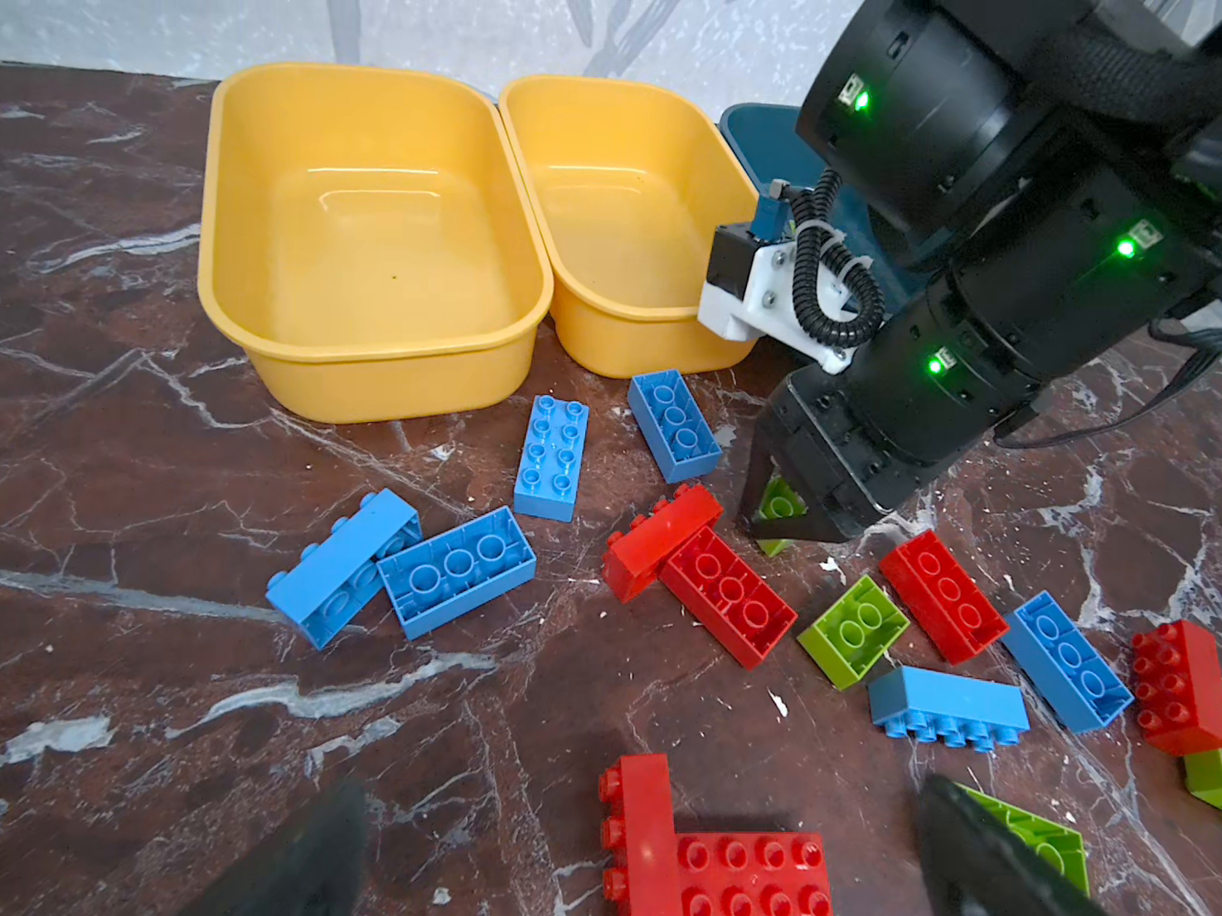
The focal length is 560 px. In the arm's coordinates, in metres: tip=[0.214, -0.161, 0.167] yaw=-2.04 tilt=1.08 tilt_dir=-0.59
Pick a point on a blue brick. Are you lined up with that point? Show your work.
Blue brick: at (467, 564)
Going straight down, the gripper lands at: (543, 870)
Offset right in the picture ≈ -0.048 m
Offset up in the picture ≈ 0.114 m
Picture right, in the arm's axes = (cos(yaw), sin(yaw)) = (cos(-2.04), sin(-2.04)) = (-0.452, -0.892)
Picture up, in the arm's axes = (-sin(yaw), cos(yaw)) = (0.892, -0.452)
Move = offset right · picture right + offset up · picture up = -0.048 · (-0.452, -0.892) + 0.114 · (0.892, -0.452) = (0.123, -0.009) m
Goal = tip + move = (0.214, -0.161) + (0.123, -0.009) = (0.337, -0.170) m
Length of the move = √(0.123² + (-0.009)²) = 0.123 m
Lined up (within 0.02 m)? 0.123 ≥ 0.02, so no
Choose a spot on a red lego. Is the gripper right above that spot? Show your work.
Red lego: at (925, 574)
Going straight down, the gripper lands at: (543, 870)
Offset right in the picture ≈ 0.200 m
Offset up in the picture ≈ 0.132 m
Picture right, in the arm's axes = (cos(yaw), sin(yaw)) = (cos(-2.04), sin(-2.04)) = (-0.452, -0.892)
Picture up, in the arm's axes = (-sin(yaw), cos(yaw)) = (0.892, -0.452)
Move = offset right · picture right + offset up · picture up = 0.200 · (-0.452, -0.892) + 0.132 · (0.892, -0.452) = (0.027, -0.238) m
Goal = tip + move = (0.214, -0.161) + (0.027, -0.238) = (0.241, -0.399) m
Length of the move = √(0.027² + (-0.238)²) = 0.240 m
Lined up (within 0.02 m)? 0.240 ≥ 0.02, so no
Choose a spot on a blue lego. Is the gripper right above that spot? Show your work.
Blue lego: at (322, 592)
Going straight down, the gripper lands at: (543, 870)
Offset right in the picture ≈ -0.101 m
Offset up in the picture ≈ 0.089 m
Picture right, in the arm's axes = (cos(yaw), sin(yaw)) = (cos(-2.04), sin(-2.04)) = (-0.452, -0.892)
Picture up, in the arm's axes = (-sin(yaw), cos(yaw)) = (0.892, -0.452)
Move = offset right · picture right + offset up · picture up = -0.101 · (-0.452, -0.892) + 0.089 · (0.892, -0.452) = (0.125, 0.050) m
Goal = tip + move = (0.214, -0.161) + (0.125, 0.050) = (0.339, -0.111) m
Length of the move = √(0.125² + 0.050²) = 0.135 m
Lined up (within 0.02 m)? 0.135 ≥ 0.02, so no
